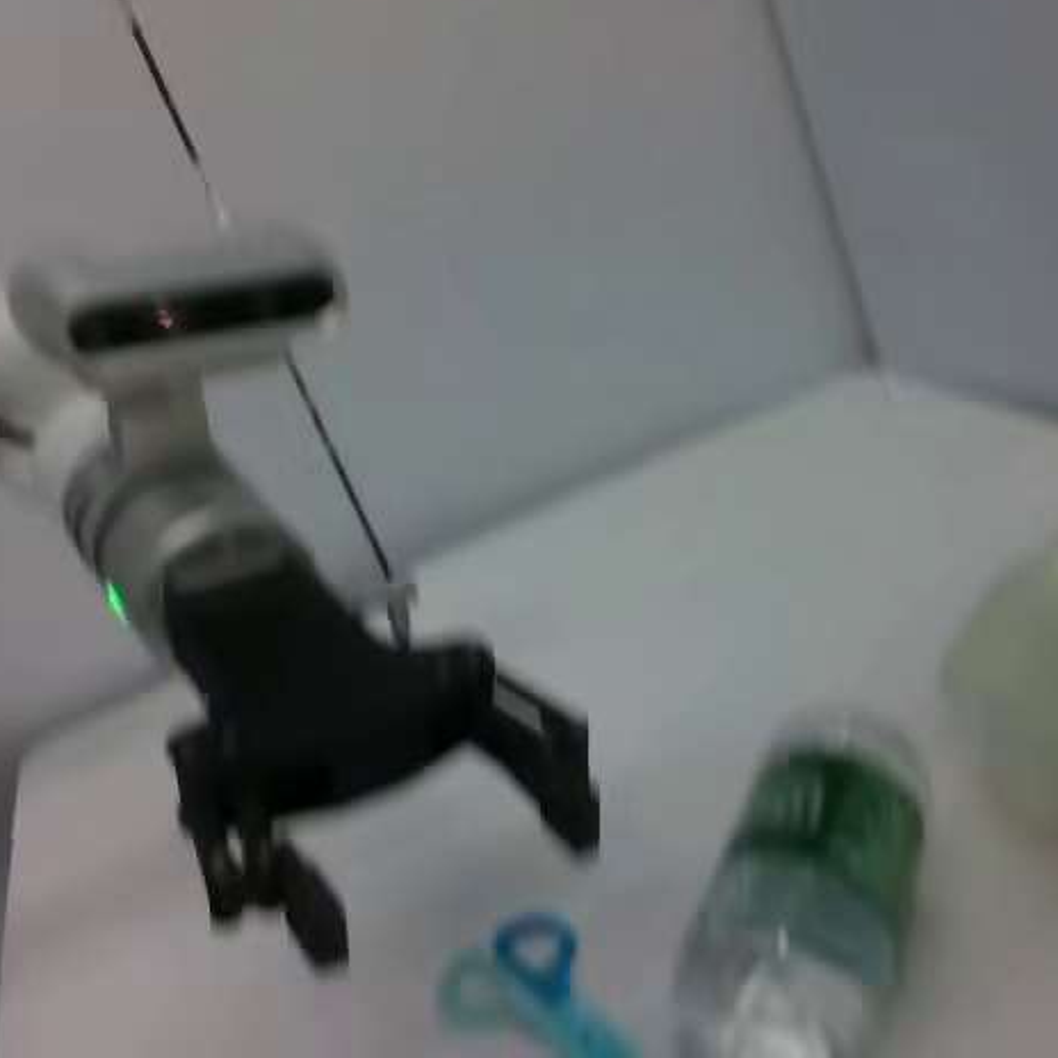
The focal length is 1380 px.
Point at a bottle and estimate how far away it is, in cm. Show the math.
Pixel: (790, 965)
Endpoints: (723, 860), (904, 939)
Size in the image = sqrt((904 - 723)^2 + (939 - 860)^2) = 197 px
Physical size: about 5.7 cm
Distance = focal length * physical size / size in the image = 1380 * 5.7 / 197 = 39.9 cm
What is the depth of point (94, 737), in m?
0.80
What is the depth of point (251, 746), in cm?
39.0
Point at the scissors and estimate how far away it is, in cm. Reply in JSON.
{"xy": [495, 988], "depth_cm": 48.4}
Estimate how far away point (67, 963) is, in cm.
59.5
